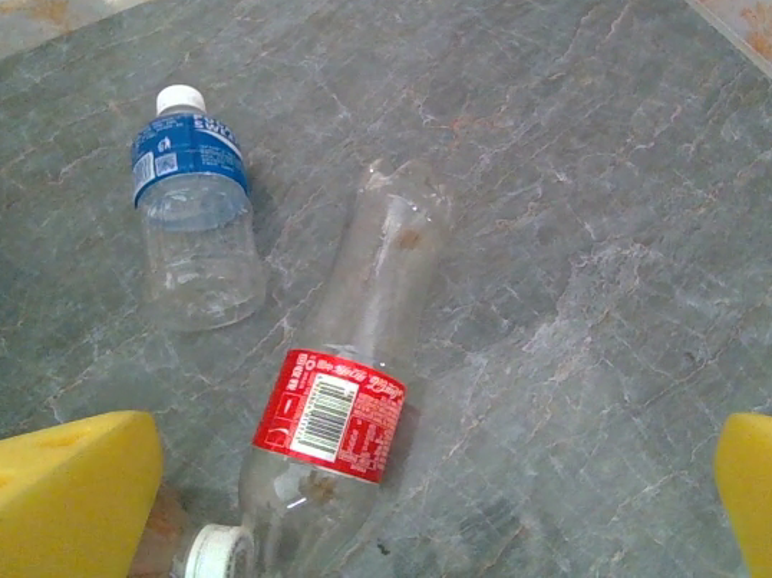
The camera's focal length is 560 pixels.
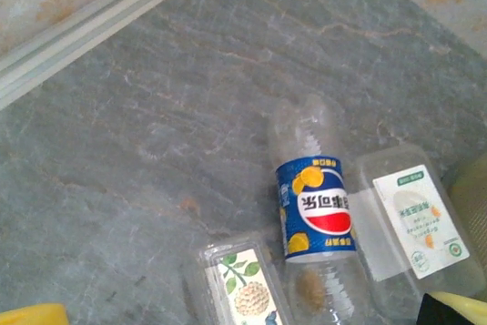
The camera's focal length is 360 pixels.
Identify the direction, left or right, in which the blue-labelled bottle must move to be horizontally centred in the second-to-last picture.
Right
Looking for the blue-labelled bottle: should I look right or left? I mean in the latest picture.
Right
